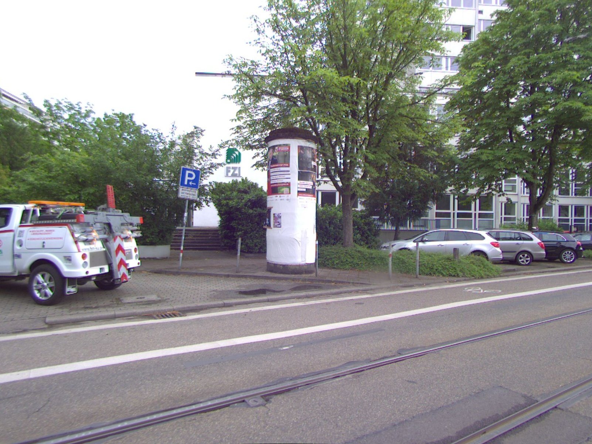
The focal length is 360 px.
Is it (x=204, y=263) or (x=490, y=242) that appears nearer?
(x=204, y=263)

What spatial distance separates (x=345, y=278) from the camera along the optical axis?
10020mm

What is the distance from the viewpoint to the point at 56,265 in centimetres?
648

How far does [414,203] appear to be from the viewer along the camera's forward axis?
19.9m

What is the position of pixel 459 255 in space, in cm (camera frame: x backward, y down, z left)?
(-1267, 112, -562)

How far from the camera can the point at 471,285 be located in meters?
9.52

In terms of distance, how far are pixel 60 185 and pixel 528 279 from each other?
14.9 metres

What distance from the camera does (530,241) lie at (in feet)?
51.8

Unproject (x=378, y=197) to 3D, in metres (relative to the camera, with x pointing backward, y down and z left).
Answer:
(-19.49, -1.28, -4.37)

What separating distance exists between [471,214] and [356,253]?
21.3 metres

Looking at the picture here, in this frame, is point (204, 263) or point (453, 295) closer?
point (453, 295)

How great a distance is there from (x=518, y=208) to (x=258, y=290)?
116 feet

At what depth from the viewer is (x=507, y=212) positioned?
124ft

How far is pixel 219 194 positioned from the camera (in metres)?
17.4

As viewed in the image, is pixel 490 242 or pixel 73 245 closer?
pixel 73 245

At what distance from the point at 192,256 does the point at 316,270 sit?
5785 mm

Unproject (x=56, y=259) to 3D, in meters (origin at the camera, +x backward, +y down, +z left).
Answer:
(-6.50, 0.66, 4.34)

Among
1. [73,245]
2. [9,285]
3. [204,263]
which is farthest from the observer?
[204,263]

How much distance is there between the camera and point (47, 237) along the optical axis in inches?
260

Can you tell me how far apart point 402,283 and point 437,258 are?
299 cm

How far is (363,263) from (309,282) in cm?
254

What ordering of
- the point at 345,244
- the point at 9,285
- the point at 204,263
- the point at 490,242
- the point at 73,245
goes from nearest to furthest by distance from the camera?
the point at 73,245, the point at 9,285, the point at 204,263, the point at 345,244, the point at 490,242

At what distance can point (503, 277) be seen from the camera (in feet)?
37.3
